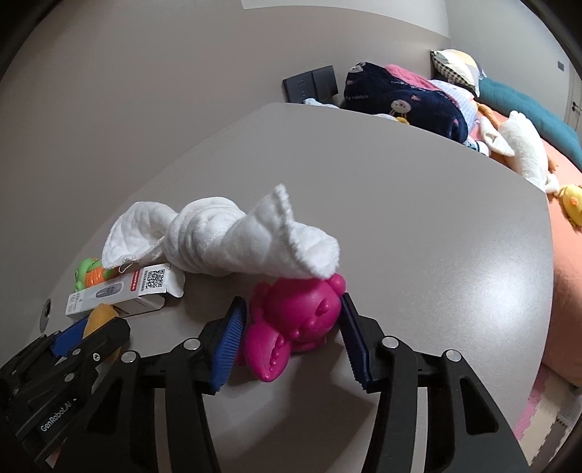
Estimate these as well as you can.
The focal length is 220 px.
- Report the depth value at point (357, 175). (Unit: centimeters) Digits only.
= 19.2
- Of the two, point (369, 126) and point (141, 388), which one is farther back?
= point (369, 126)
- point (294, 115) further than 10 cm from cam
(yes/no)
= Yes
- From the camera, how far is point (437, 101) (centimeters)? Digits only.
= 31.5
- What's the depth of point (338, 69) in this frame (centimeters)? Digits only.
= 44.5
